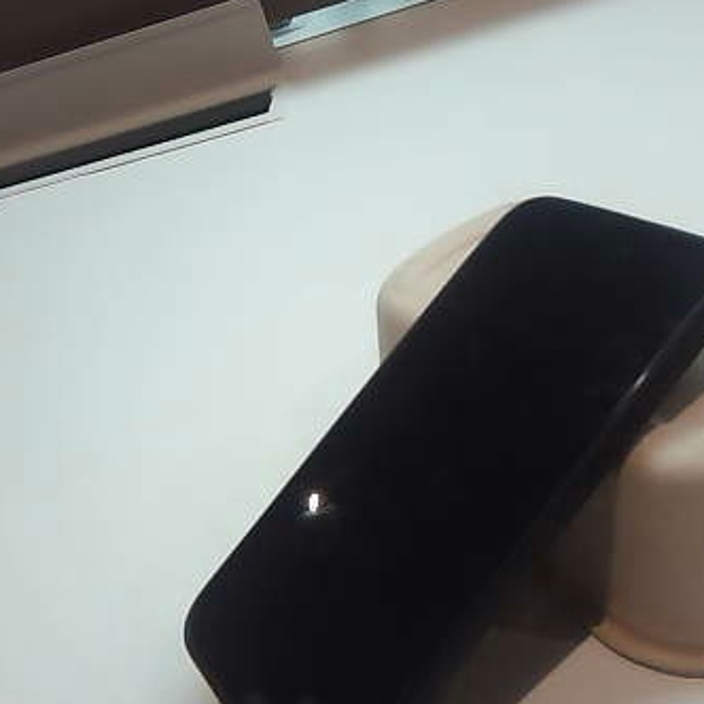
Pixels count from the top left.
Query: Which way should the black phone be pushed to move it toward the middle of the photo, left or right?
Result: left
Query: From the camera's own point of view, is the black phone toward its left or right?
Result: right
